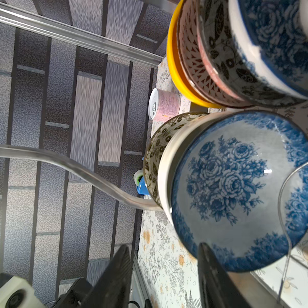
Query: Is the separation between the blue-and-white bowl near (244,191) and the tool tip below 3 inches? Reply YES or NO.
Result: NO.
